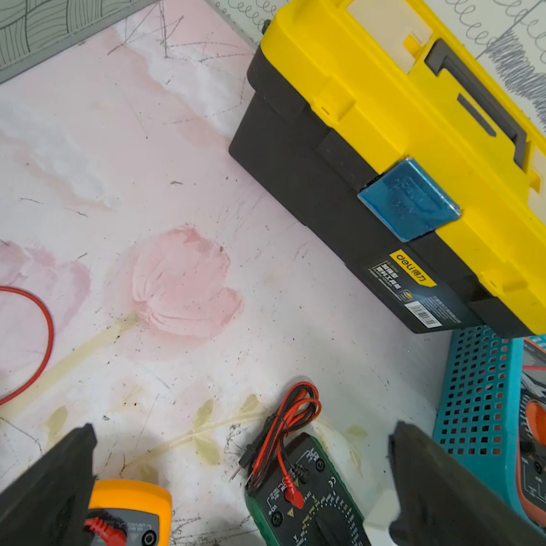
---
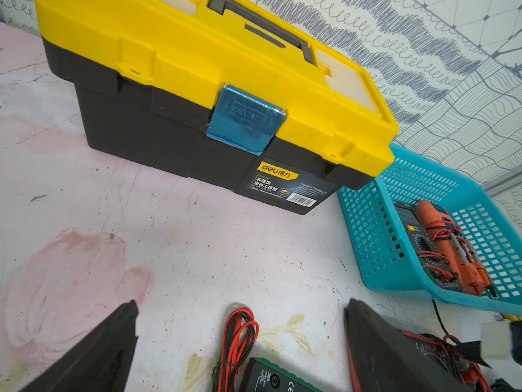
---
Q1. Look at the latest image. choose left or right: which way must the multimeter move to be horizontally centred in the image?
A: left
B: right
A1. A

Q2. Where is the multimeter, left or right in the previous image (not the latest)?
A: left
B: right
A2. A

